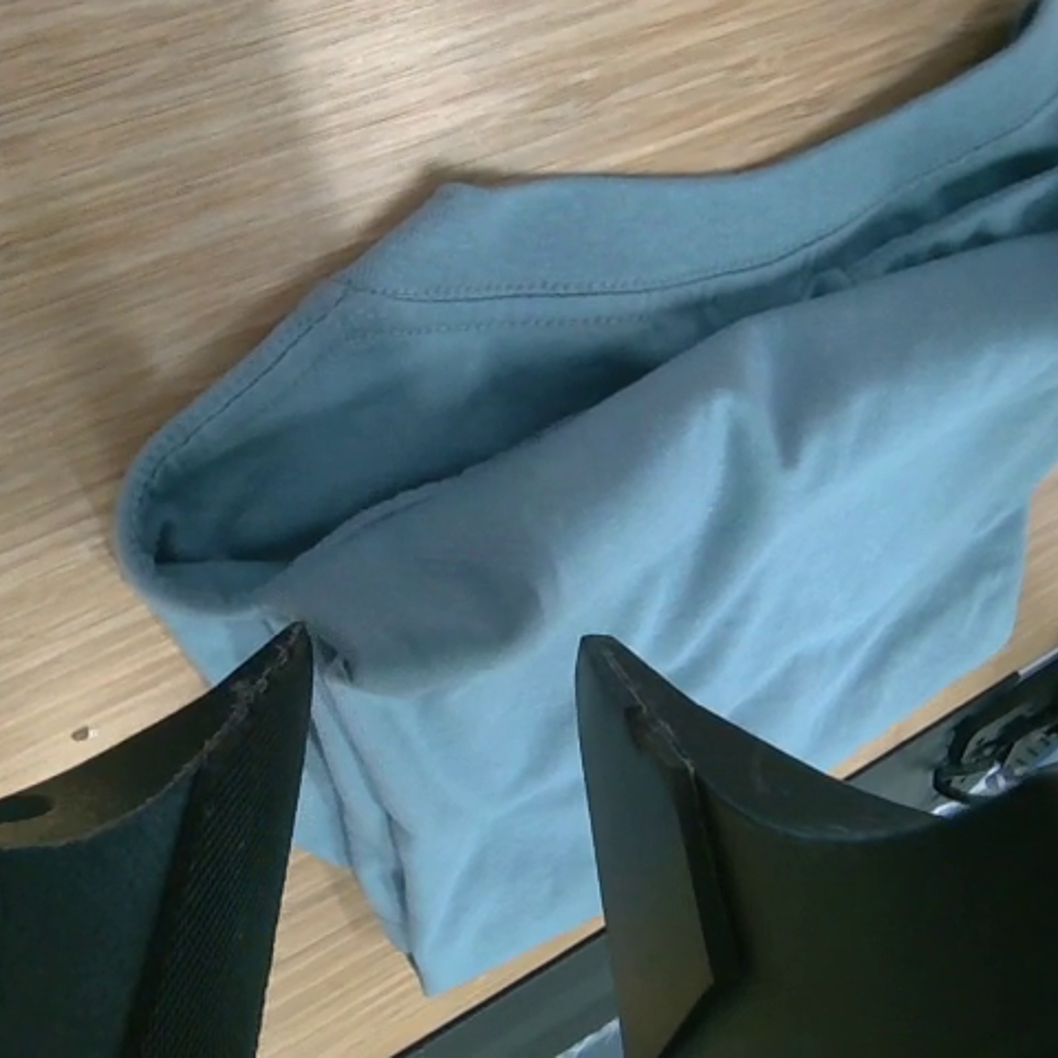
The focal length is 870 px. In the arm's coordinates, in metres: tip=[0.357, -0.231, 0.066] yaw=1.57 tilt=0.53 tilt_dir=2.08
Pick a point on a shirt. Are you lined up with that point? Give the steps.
Shirt: pixel (688, 486)
Where the gripper would land: (393, 563)
Error right in the image ≈ 0.060 m
Error up in the image ≈ 0.008 m
Image right, in the arm's axes = (cos(yaw), sin(yaw)) = (cos(1.57), sin(1.57)) = (0.001, 1.000)
Image up, in the arm's axes = (-sin(yaw), cos(yaw)) = (-1.000, 0.001)
Move = error right · image right + error up · image up = 0.060 · (0.001, 1.000) + 0.008 · (-1.000, 0.001) = (-0.008, 0.060) m
Goal = tip + move = (0.357, -0.231) + (-0.008, 0.060) = (0.349, -0.171) m
Distance to move = √((-0.008)² + 0.060²) = 0.061 m
Lined up (within 0.02 m)? 0.061 ≥ 0.02, so no
